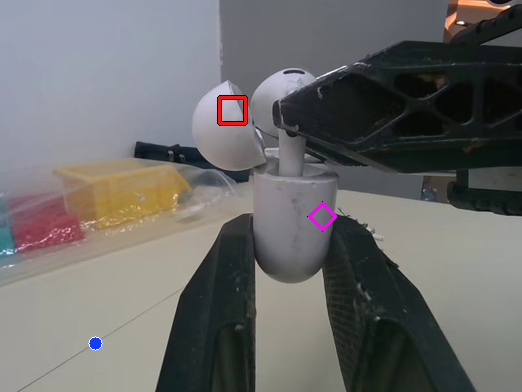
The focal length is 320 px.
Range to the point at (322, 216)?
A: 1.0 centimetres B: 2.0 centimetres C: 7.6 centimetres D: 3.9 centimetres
C
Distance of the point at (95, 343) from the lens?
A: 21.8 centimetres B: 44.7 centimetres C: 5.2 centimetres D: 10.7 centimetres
A
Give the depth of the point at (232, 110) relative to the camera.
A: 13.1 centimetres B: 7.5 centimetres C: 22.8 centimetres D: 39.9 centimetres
B
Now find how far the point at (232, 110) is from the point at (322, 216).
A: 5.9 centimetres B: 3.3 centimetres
B
